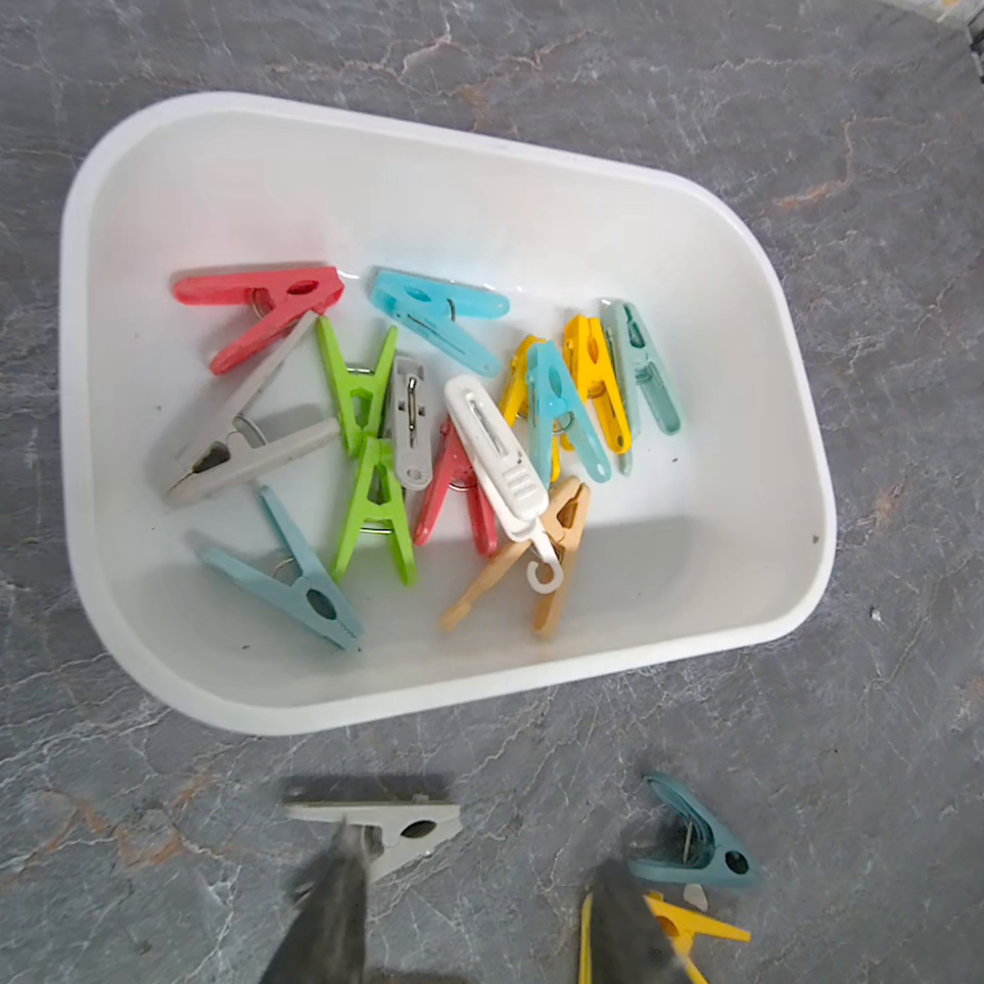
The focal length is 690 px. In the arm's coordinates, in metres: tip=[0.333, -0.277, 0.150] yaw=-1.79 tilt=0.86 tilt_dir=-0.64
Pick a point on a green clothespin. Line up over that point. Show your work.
Green clothespin: pixel (357, 384)
Going straight down, the gripper lands at: (283, 795)
Offset right in the picture ≈ 0.013 m
Offset up in the picture ≈ 0.127 m
Picture right, in the arm's axes = (cos(yaw), sin(yaw)) = (cos(-1.79), sin(-1.79)) = (-0.217, -0.976)
Picture up, in the arm's axes = (-sin(yaw), cos(yaw)) = (0.976, -0.217)
Move = offset right · picture right + offset up · picture up = 0.013 · (-0.217, -0.976) + 0.127 · (0.976, -0.217) = (0.121, -0.040) m
Target = tip + move = (0.333, -0.277) + (0.121, -0.040) = (0.454, -0.317) m
Distance to move = √(0.121² + (-0.040)²) = 0.127 m
Lined up to begin with (within 0.02 m)? 0.127 ≥ 0.02, so no
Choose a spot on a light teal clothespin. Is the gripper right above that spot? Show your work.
Light teal clothespin: pixel (643, 375)
Going straight down, the gripper lands at: (283, 795)
Offset right in the picture ≈ 0.141 m
Offset up in the picture ≈ 0.156 m
Picture right, in the arm's axes = (cos(yaw), sin(yaw)) = (cos(-1.79), sin(-1.79)) = (-0.217, -0.976)
Picture up, in the arm's axes = (-sin(yaw), cos(yaw)) = (0.976, -0.217)
Move = offset right · picture right + offset up · picture up = 0.141 · (-0.217, -0.976) + 0.156 · (0.976, -0.217) = (0.122, -0.171) m
Target = tip + move = (0.333, -0.277) + (0.122, -0.171) = (0.455, -0.448) m
Distance to move = √(0.122² + (-0.171)²) = 0.210 m
Lined up (within 0.02 m)? 0.210 ≥ 0.02, so no
